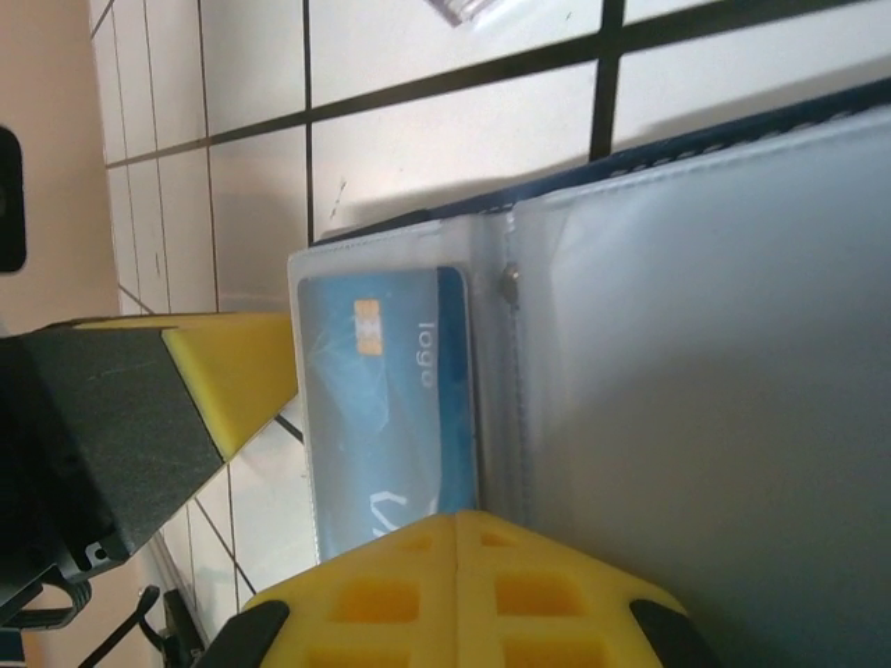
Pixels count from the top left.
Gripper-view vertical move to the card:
up
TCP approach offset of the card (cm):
3
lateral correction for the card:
left
